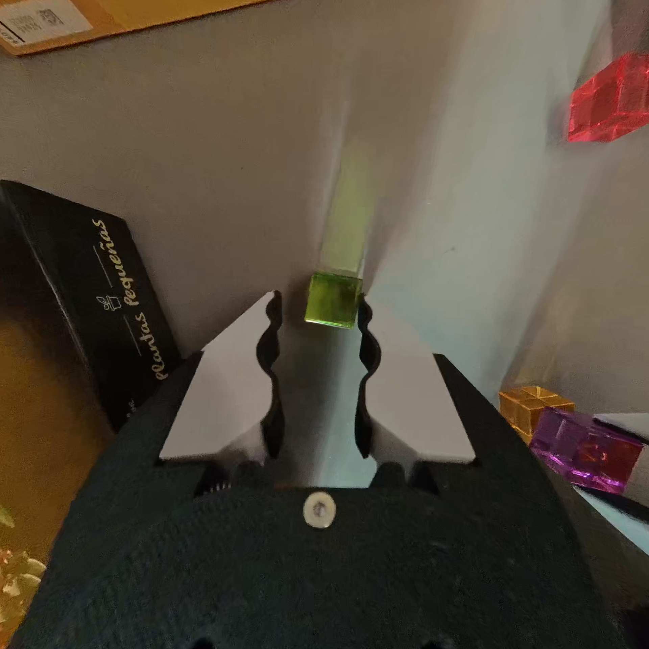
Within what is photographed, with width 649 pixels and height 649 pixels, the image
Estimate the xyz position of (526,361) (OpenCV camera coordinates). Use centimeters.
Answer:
(12.0, 2.2, 16.2)

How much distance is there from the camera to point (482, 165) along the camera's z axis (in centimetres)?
14.6

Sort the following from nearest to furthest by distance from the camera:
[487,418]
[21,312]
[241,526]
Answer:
1. [241,526]
2. [487,418]
3. [21,312]

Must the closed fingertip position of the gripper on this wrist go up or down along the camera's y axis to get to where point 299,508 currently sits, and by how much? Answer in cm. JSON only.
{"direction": "down", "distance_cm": 4.8}

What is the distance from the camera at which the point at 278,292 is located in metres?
0.141

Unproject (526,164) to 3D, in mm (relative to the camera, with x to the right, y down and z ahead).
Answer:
(109, -86, 147)

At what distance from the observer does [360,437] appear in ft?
0.277

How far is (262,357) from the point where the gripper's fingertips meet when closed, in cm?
6.7

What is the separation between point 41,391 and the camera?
9.7 cm

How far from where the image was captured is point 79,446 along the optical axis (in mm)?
101

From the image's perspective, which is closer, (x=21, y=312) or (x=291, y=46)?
(x=21, y=312)

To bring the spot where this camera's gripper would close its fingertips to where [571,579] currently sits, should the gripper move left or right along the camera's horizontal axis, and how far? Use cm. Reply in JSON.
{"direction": "right", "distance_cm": 4.1}

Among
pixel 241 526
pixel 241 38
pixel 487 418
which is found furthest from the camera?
pixel 241 38

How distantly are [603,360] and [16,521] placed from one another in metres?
0.294

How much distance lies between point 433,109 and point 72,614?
0.680ft

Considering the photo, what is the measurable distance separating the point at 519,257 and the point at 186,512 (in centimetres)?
18.5

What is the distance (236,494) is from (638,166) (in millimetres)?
241

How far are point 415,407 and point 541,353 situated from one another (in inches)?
5.33

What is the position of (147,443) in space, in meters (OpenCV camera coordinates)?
(-0.042, 0.029, 0.065)

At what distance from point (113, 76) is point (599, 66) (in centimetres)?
24.7

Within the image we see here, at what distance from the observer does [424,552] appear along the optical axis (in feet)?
0.148

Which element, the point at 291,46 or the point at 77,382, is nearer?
the point at 77,382

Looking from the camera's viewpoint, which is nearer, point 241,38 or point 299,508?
point 299,508

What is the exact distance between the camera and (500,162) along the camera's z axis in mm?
146

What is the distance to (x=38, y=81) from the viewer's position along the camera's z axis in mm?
134

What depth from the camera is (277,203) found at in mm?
146

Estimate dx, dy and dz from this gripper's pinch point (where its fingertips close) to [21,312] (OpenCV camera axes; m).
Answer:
(-0.104, 0.010, -0.059)
